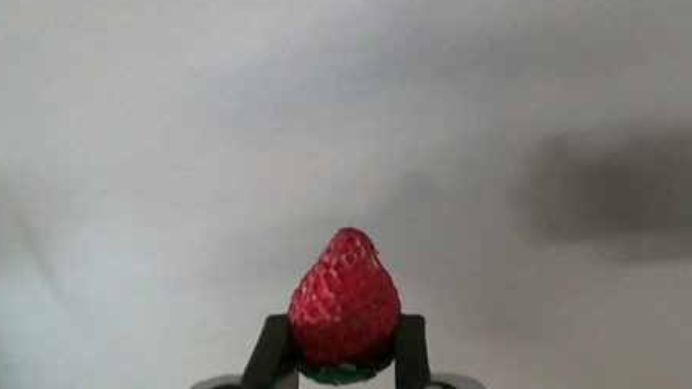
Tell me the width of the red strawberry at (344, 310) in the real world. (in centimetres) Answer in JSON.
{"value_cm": 2.7}
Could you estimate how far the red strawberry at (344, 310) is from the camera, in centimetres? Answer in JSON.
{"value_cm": 14.7}
